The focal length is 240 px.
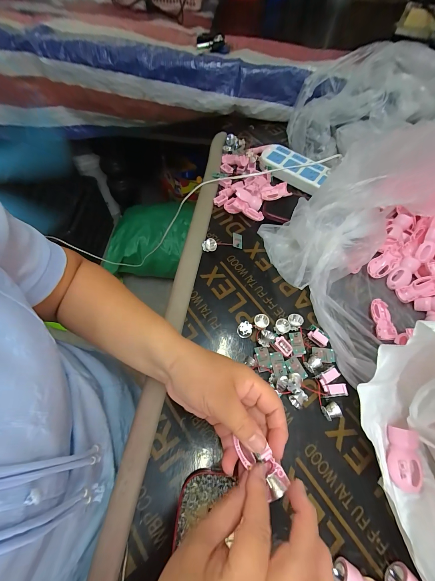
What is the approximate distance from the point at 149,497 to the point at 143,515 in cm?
1.7

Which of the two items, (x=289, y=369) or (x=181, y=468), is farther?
(x=289, y=369)

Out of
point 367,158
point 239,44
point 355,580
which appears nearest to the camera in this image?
point 355,580

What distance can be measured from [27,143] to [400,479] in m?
1.096

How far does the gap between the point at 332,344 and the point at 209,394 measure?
22.8 cm

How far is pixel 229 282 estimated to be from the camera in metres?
0.422

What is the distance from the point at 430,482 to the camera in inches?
10.80

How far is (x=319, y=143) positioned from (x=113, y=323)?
0.592 m

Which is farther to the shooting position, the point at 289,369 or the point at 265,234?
the point at 265,234

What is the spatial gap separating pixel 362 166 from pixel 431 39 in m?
0.638

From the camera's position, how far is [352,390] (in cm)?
33.7

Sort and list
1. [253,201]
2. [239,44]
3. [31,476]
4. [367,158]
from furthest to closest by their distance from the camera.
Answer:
[239,44]
[253,201]
[367,158]
[31,476]

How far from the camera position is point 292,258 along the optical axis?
405 millimetres

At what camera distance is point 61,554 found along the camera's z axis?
23.4 cm

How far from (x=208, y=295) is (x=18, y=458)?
0.293 m

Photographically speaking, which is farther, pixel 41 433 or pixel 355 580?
pixel 355 580

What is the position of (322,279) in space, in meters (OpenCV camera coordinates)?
(0.164, -0.016, 0.372)

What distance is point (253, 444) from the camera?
0.221 m

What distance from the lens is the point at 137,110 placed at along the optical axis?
2.092 ft

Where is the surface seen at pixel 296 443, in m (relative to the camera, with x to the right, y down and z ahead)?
(0.105, 0.202, 0.314)

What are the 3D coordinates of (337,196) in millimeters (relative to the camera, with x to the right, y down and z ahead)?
(180, -140, 358)

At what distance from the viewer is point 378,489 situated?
29.4 cm

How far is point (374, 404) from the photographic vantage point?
0.303 m
